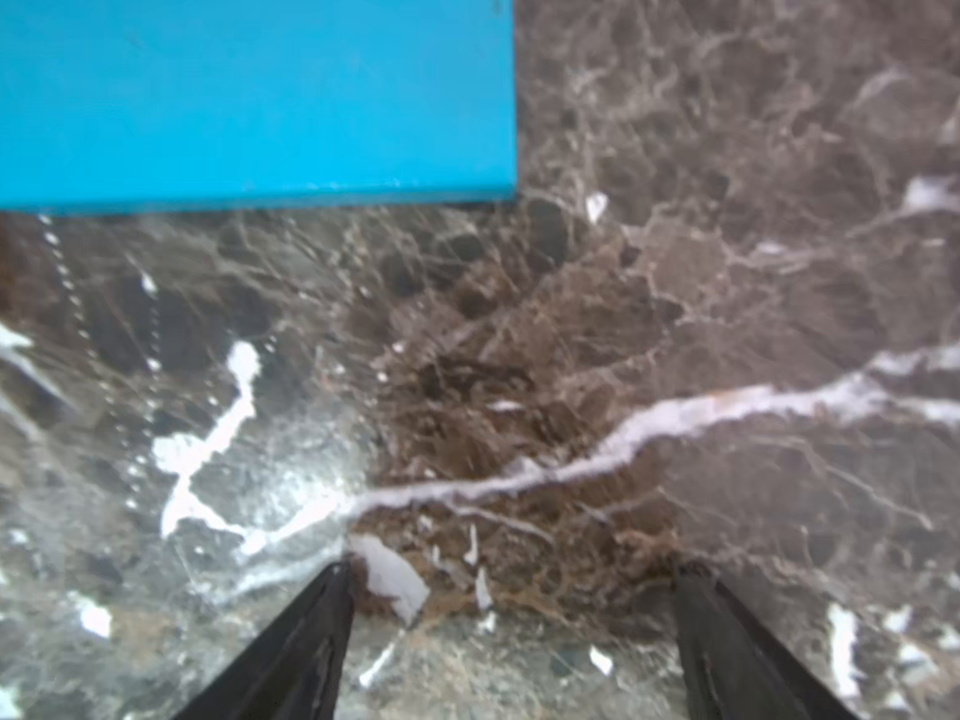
Prompt: What's the planar correction from the current tool axis to the teal blue block in mm? No need to be exact. Answer in a sentence.
Response: To face the teal blue block head-on, the hand should translate 58 millimeters to the left and 92 millimeters up.

Prompt: Distance from the jaw tips to the teal blue block along the approach axis in mm? No need to be exact. Answer in a sentence.
Response: Only counting the approach direction, the teal blue block is forward of the fingertip plane by 11 millimeters.

